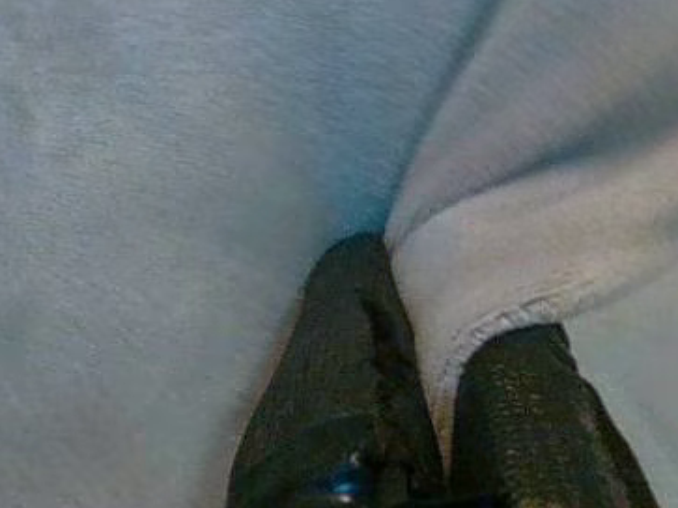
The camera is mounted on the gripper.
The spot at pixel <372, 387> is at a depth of 2.7 inches.
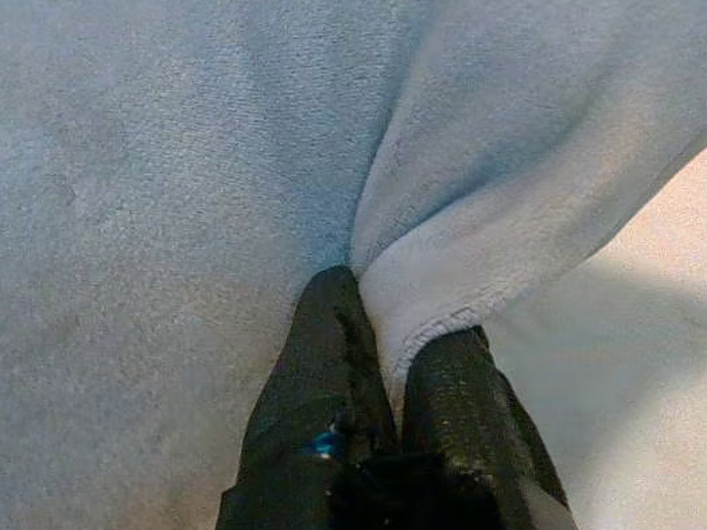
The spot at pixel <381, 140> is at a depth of 3.9 inches.
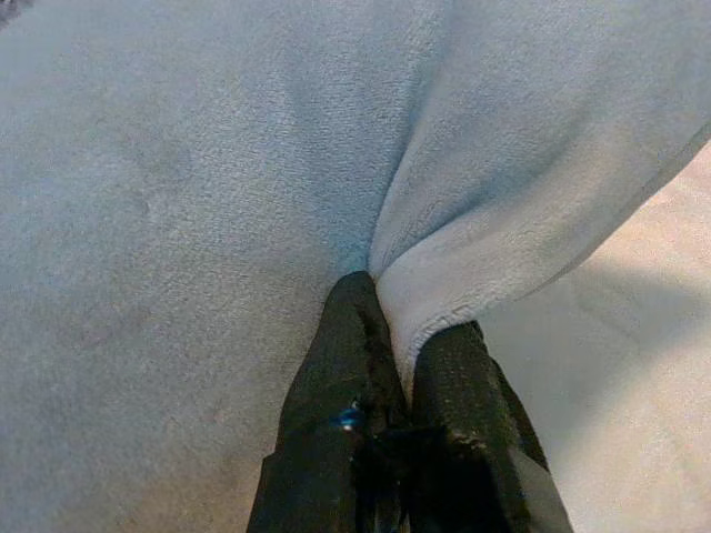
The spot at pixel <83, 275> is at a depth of 3.2 inches.
